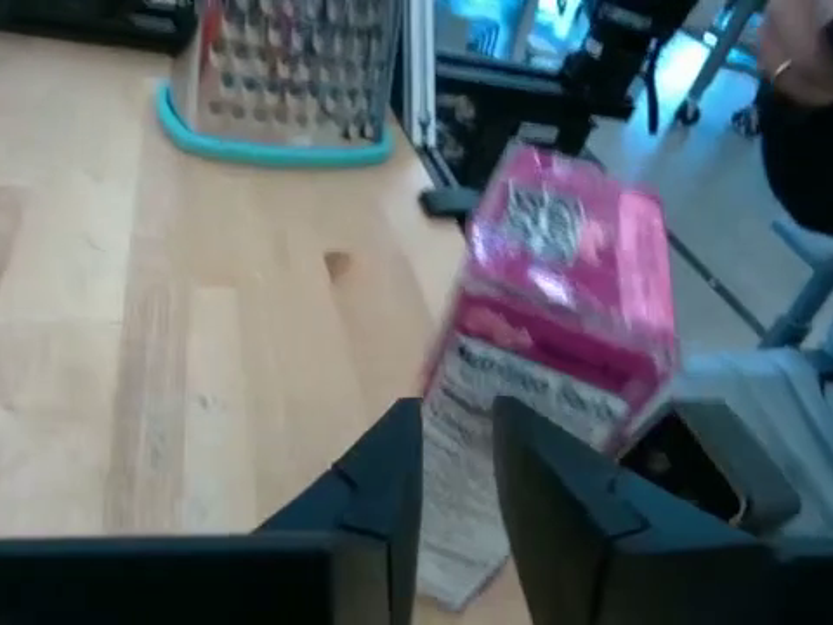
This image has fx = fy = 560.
**Question:** Is the pink cereal box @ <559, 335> on the gripper's right or left side?
1: right 2: left
**Answer:** 1

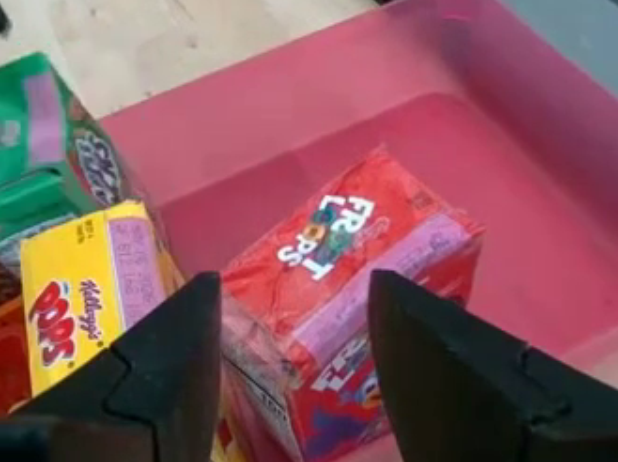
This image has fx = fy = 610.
**Question:** Is the yellow box @ <100, 271> on the gripper's right or left side?
1: right 2: left
**Answer:** 2

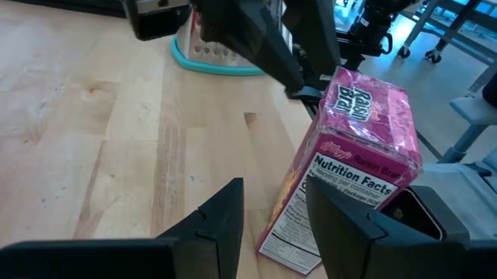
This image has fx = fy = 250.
**Question:** Is the pink cereal box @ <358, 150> on the gripper's right or left side?
1: left 2: right
**Answer:** 2

